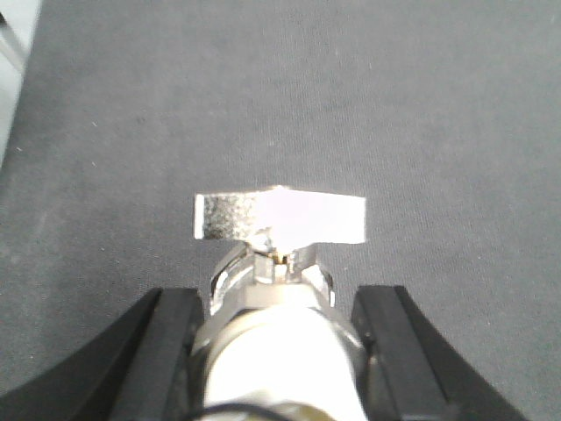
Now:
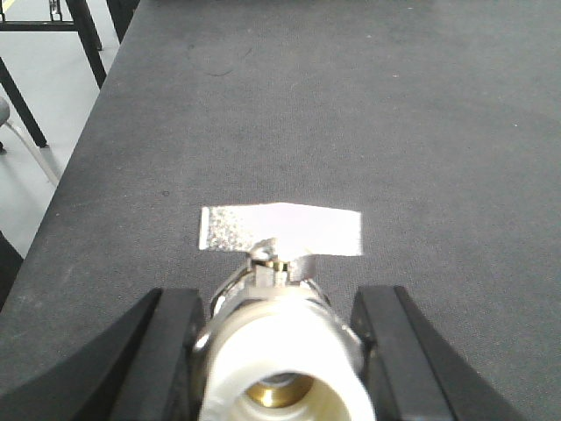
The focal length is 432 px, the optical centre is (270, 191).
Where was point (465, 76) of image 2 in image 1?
out of view
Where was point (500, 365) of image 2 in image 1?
[510, 315]
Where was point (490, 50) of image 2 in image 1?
out of view
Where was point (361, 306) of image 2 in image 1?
on the gripper
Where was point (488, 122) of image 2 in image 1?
[521, 15]
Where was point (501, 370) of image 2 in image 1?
[512, 321]
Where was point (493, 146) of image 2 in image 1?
[524, 49]
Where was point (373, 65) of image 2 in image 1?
out of view
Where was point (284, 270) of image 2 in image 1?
moved
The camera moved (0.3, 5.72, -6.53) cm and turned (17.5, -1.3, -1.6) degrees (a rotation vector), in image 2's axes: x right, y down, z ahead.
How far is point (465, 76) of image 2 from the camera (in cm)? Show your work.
Same point in image 1: out of view, so can't triangulate
Depth ≈ 64.8 cm
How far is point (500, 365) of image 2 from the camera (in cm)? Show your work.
Same point in image 1: (510, 315)
Lens distortion: small
Corrected for the turn = (510, 315) rotated by (-17.5, 1.3, 1.6) degrees = (556, 489)
Disparity in y = 489 − 365 = 124 px
Pixels from centre = 489 − 191 = 298 px
Depth = (focal length × move down − pixels from centre × move ahead) / disparity = (432 × 5.72 − 298 × (-6.53)) / 124 = (2471.04 − (-1945.94)) / 124 = 4416.98 / 124 = 35.6 cm
